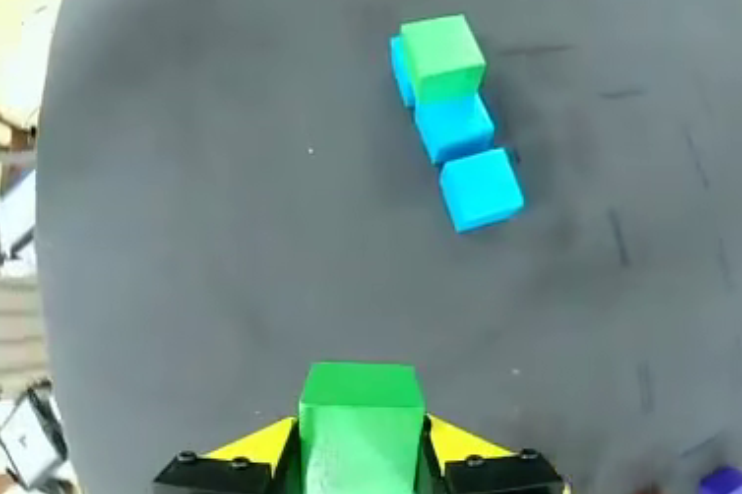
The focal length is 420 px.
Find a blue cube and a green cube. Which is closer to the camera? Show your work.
Blue cube: pixel (481, 187), depth ≈ 18.3 cm
Green cube: pixel (363, 412), depth ≈ 9.5 cm
Comparison: 9.5 < 18.3
Closer: green cube
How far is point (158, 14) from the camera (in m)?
0.243
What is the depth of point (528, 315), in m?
0.206
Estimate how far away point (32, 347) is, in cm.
61.9
